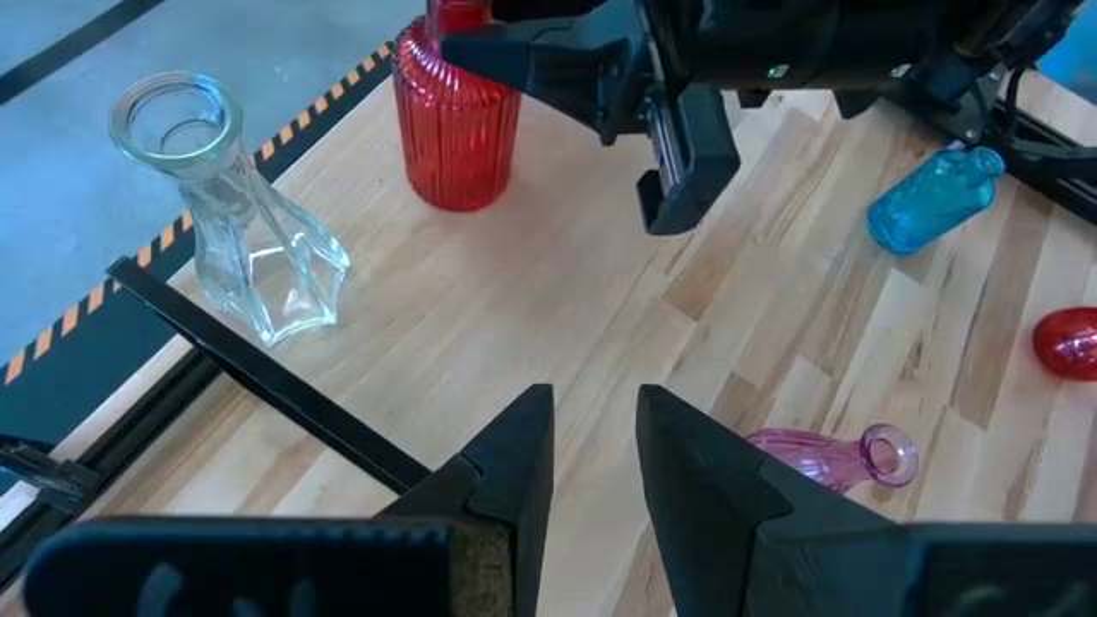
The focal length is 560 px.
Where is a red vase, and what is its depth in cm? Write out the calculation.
Pixel: (458, 110)
Opposite edges: (398, 105), (518, 105)
Span in pixels = 518 - 398 = 120 px
Real span ≈ 5.5 cm
Depth = focal length * real span / span in pixels = 560 * 5.5 / 120 = 25.7 cm
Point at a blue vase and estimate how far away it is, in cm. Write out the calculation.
Pixel: (947, 191)
Opposite edges: (919, 168), (955, 226)
Span in pixels = sqrt((955 - 919)^2 + (226 - 168)^2) = 68 px
Real span ≈ 6.1 cm
Depth = focal length * real span / span in pixels = 560 * 6.1 / 68 = 50.2 cm
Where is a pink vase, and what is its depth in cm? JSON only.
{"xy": [840, 463], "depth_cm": 33.0}
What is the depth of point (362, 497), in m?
0.387
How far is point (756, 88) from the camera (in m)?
0.240
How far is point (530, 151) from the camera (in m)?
0.338
